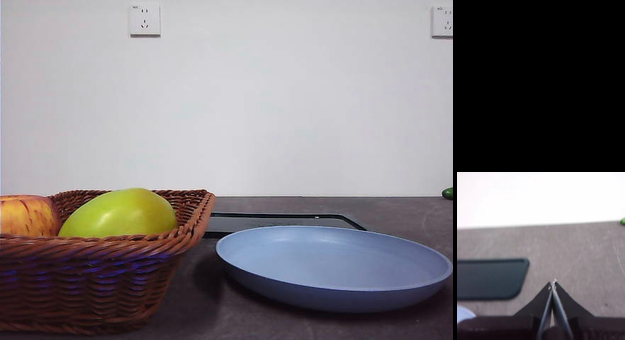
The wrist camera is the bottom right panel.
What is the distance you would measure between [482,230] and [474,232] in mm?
39

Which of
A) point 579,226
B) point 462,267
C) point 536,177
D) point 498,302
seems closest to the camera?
point 498,302

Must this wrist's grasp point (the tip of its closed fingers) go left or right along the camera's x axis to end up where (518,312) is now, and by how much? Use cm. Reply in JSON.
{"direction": "left", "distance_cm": 2.2}

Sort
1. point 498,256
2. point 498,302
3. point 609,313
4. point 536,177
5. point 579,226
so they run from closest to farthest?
point 609,313 < point 498,302 < point 498,256 < point 536,177 < point 579,226

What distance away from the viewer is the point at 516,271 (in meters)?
0.415

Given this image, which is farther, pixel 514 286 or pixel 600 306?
pixel 514 286

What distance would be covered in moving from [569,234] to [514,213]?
293 mm

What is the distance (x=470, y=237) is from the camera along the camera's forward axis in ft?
2.284

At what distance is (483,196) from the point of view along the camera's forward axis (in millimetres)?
738

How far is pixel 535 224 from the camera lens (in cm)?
78.3

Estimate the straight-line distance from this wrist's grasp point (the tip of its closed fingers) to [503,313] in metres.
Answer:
0.212

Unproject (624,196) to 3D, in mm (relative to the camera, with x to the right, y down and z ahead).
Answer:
(373, -264, 683)

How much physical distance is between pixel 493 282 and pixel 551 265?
155 mm

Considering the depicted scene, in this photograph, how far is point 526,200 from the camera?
73.2 centimetres

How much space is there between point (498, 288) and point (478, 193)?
545 mm

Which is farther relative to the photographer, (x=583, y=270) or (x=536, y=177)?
(x=536, y=177)

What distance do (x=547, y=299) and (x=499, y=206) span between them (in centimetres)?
73.3

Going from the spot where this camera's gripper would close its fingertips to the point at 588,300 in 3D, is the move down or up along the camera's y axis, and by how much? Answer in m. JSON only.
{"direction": "down", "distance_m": 0.060}

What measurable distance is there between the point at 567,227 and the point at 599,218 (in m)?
0.165

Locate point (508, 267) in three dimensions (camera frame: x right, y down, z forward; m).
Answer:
(-0.087, 0.033, 0.433)

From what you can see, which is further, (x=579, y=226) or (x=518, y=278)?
(x=579, y=226)

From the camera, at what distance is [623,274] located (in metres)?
0.368

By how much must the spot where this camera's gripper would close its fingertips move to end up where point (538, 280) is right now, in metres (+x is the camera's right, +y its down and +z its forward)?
(-0.016, 0.030, 0.259)

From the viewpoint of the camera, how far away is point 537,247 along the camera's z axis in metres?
0.555

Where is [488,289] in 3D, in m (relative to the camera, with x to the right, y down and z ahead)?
(-0.115, 0.073, 0.361)

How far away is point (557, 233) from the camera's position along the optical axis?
2.184 feet

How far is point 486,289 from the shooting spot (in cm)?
36.2
